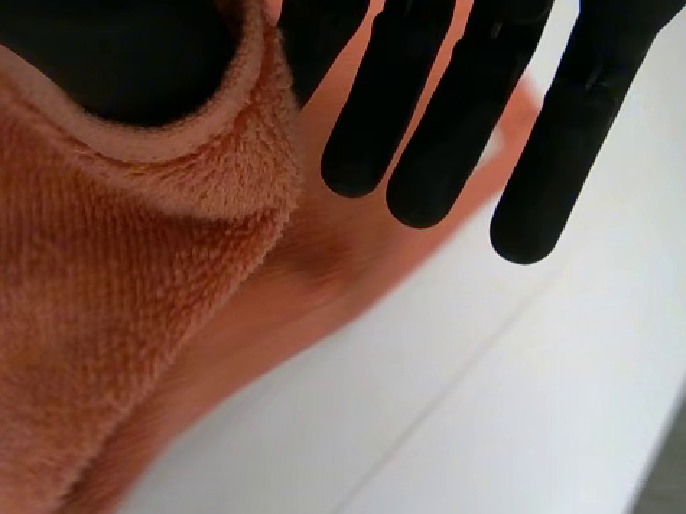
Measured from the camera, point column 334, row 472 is 20 cm away.
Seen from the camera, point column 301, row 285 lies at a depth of 20 cm.
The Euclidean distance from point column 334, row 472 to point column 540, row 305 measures 14 cm.
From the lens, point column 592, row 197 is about 33 cm away.
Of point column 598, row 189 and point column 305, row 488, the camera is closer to point column 305, row 488.
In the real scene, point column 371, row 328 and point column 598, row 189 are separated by 20 cm, point to point.
